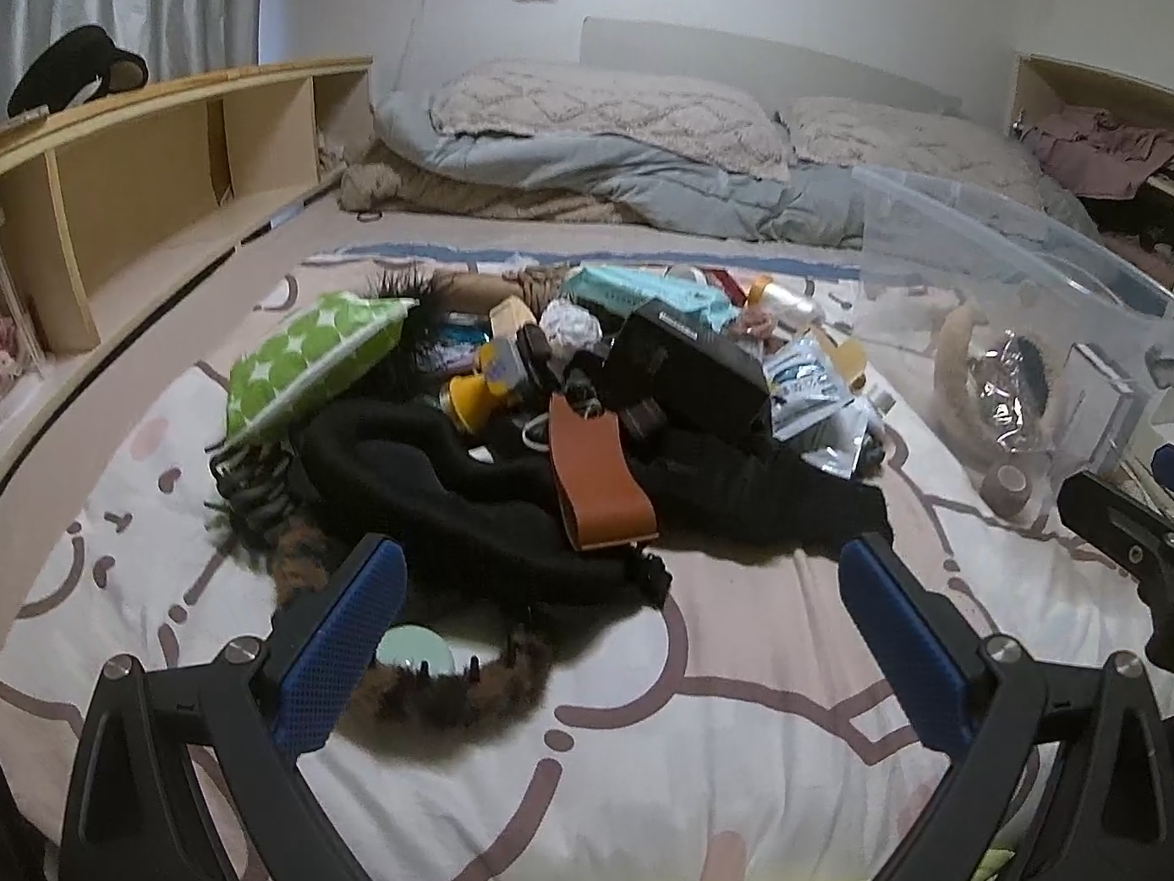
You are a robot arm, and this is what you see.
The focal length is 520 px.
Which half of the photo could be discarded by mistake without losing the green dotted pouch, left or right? Right.
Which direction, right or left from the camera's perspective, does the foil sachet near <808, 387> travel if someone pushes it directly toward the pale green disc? Left.
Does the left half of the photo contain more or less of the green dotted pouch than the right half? More.
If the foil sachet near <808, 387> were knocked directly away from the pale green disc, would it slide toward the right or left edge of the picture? Right.
